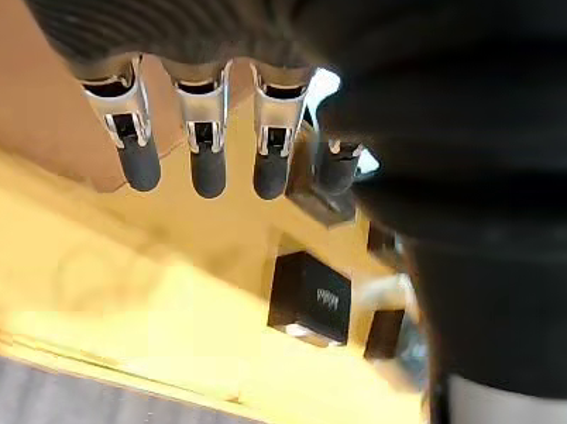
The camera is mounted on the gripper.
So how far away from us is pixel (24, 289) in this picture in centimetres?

That's 28.7 centimetres.

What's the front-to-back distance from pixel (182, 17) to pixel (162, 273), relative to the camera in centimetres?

29.3 centimetres.

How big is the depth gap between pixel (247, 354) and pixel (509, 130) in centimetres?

Roughly 36.7 centimetres farther from the camera.

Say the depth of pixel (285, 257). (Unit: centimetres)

Depth: 49.7 centimetres.

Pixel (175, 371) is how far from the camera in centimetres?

Roughly 35.6 centimetres from the viewpoint.

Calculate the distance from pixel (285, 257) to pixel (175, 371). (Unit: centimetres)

Around 19.2 centimetres.

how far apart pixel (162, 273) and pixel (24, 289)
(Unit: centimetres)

They're about 11.6 centimetres apart.

